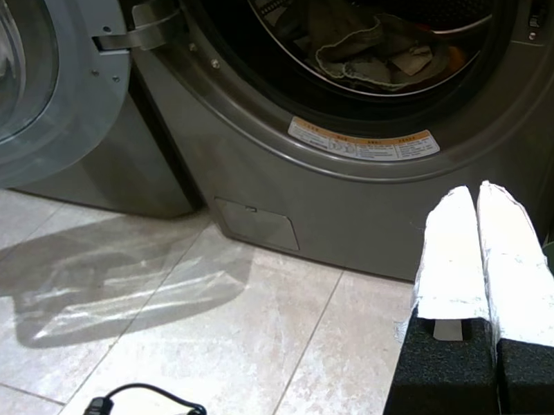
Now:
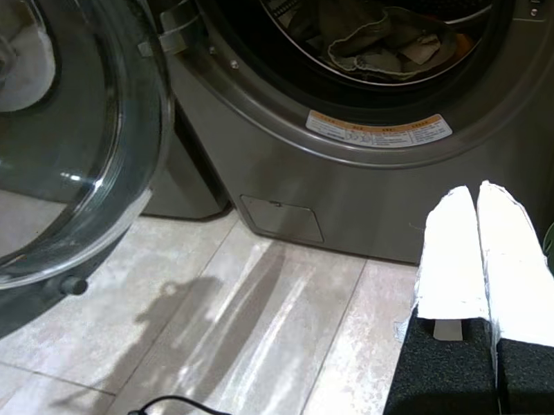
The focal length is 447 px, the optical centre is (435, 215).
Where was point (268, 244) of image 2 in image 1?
[240, 249]
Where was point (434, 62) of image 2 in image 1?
[424, 74]
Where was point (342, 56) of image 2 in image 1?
[329, 61]
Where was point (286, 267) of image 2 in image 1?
[258, 274]
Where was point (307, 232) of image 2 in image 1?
[282, 240]
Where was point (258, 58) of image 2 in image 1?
[241, 59]
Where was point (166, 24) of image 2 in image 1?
[139, 18]
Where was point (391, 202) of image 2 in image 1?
[372, 215]
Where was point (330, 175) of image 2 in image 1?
[311, 184]
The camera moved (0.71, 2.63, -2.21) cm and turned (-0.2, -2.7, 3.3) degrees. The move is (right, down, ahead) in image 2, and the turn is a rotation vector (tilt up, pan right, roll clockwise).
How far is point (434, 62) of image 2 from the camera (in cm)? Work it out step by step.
In image 1: (424, 74)
Lens distortion: small
Corrected for the turn = (424, 74) rotated by (0.2, 2.7, -3.3) degrees = (437, 73)
Parallax in y = 73 − 62 = 11 px
Pixels from centre = 73 − 215 = -142 px
Depth = (focal length × move down − pixels from centre × move ahead) ÷ parallax = (447 × 2.63 − (-142) × (-2.21)) ÷ 11 = (1175.61 − 313.82) ÷ 11 = 861.79 ÷ 11 = 78.3 cm
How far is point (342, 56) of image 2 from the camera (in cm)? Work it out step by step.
In image 1: (329, 61)
Lens distortion: small
Corrected for the turn = (329, 61) rotated by (0.2, 2.7, -3.3) degrees = (342, 67)
Parallax in y = 67 − 56 = 11 px
Pixels from centre = 67 − 215 = -148 px
Depth = (focal length × move down − pixels from centre × move ahead) ÷ parallax = (447 × 2.63 − (-148) × (-2.21)) ÷ 11 = (1175.61 − 327.08) ÷ 11 = 848.53 ÷ 11 = 77.1 cm
